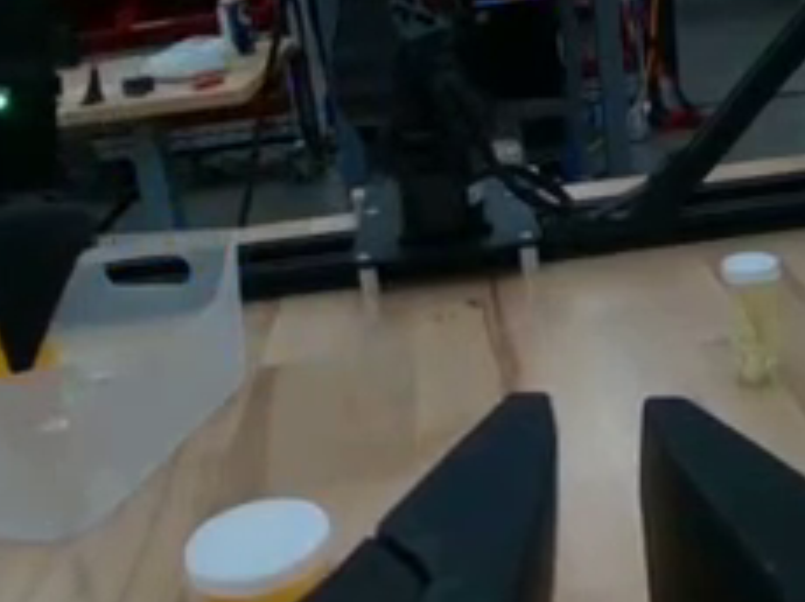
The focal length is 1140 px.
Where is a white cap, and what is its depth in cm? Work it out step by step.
Pixel: (250, 551)
Opposite edges: (187, 549), (323, 549)
Size in pixels = 323 - 187 = 136 px
Actual size ≈ 4.4 cm
Depth = focal length · actual size / size in pixels = 1140 · 4.4 / 136 = 36.9 cm
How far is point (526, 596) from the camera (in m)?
0.072
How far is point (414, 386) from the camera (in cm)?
60.4
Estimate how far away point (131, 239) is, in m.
0.676
